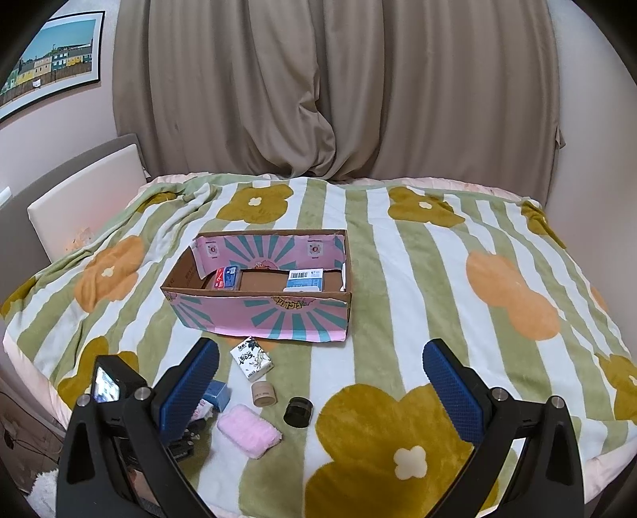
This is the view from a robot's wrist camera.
> Guess how far pixel <339, 442> is from the lens. (in m) No need to be exact.
0.25 metres
> distance camera pixel <271, 274>
(in m) No need to be exact.
0.49 metres
> depth check: pixel <172, 413> vs pixel <430, 428>, which is farther
Pixel <430, 428>
> I'd like the distance from the camera to pixel <491, 375>. (in m) No need to be exact.
0.27 metres
> How far away does pixel <493, 277> sit from the point where this was shot? (in m) No need to be exact.
0.40 metres
